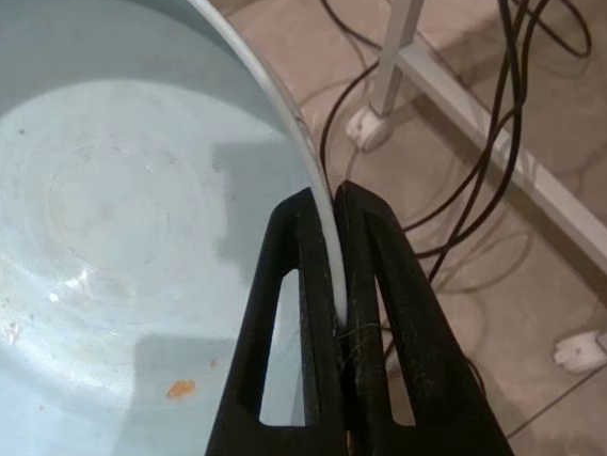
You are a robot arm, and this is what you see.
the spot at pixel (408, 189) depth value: 81.0 cm
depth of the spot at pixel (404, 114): 84.2 cm
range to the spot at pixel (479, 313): 75.3 cm
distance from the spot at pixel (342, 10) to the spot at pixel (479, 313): 42.7 cm
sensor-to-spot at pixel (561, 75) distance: 86.9 cm
